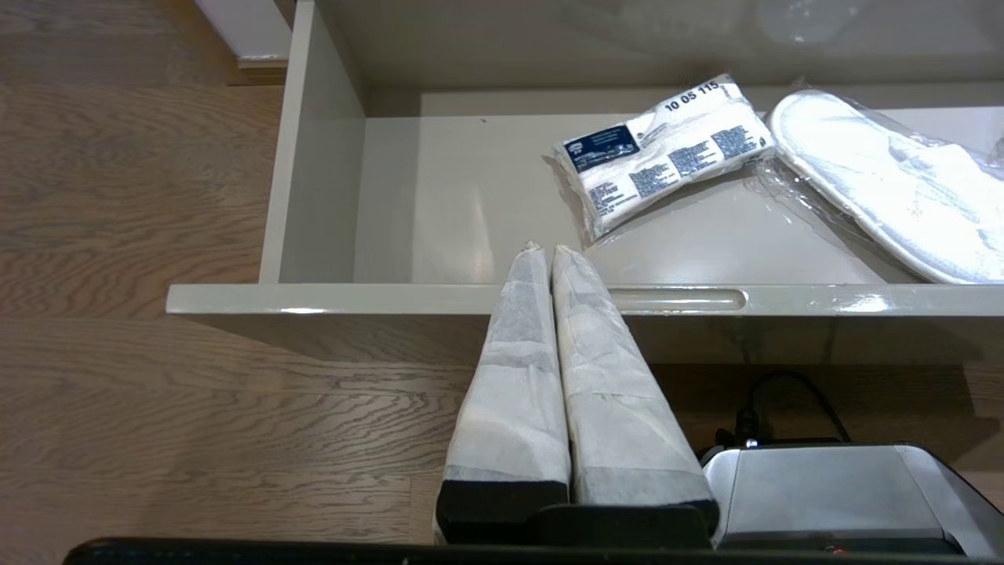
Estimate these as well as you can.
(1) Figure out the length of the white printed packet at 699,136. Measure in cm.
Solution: About 19.4 centimetres.
